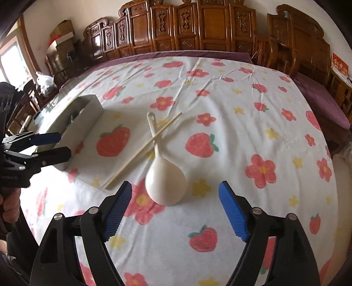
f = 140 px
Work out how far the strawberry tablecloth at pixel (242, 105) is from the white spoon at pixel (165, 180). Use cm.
about 22.8 cm
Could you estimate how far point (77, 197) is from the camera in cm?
about 18.5 cm
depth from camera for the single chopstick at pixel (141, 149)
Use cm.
about 22.4 cm
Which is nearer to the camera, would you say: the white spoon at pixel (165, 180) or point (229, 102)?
the white spoon at pixel (165, 180)
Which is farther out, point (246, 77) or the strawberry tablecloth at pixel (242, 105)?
point (246, 77)
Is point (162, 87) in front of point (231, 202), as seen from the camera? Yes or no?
no
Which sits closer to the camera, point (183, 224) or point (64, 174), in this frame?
point (183, 224)
